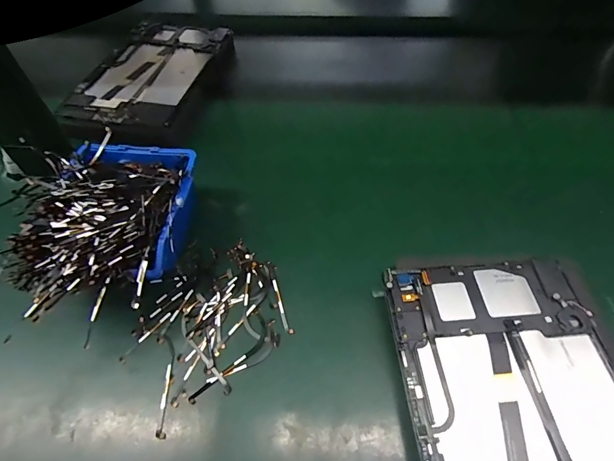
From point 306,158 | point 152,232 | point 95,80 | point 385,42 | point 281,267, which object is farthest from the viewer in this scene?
point 385,42

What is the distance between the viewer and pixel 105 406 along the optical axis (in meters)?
0.282

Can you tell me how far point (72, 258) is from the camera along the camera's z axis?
0.921 ft

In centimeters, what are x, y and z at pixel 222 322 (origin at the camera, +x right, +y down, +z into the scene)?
(-7.2, 7.9, 31.6)

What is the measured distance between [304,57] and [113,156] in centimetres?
35.9

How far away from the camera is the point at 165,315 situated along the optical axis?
32.0 centimetres

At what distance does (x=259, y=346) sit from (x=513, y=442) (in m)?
0.190

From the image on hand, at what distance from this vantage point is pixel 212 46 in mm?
549

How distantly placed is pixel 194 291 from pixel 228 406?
10.5 cm

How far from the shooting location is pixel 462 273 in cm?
31.4

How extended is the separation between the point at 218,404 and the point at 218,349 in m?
0.042

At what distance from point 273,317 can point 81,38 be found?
658 mm

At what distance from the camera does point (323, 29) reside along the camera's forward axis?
61.9 cm

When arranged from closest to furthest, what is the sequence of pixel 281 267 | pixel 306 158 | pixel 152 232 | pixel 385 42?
1. pixel 152 232
2. pixel 281 267
3. pixel 306 158
4. pixel 385 42

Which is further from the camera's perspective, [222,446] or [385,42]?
[385,42]

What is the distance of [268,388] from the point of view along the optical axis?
0.940 feet

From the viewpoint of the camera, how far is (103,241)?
0.291 m

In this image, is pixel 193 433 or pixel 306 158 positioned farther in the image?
pixel 306 158

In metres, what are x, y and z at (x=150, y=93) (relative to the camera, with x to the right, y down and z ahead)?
(-0.204, -0.179, 0.482)

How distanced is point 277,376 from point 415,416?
0.106 metres

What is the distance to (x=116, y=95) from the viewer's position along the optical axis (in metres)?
0.484

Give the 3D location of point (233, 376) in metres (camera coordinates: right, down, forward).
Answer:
(-0.057, 0.113, 0.287)

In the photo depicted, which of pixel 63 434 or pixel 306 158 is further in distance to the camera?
pixel 306 158
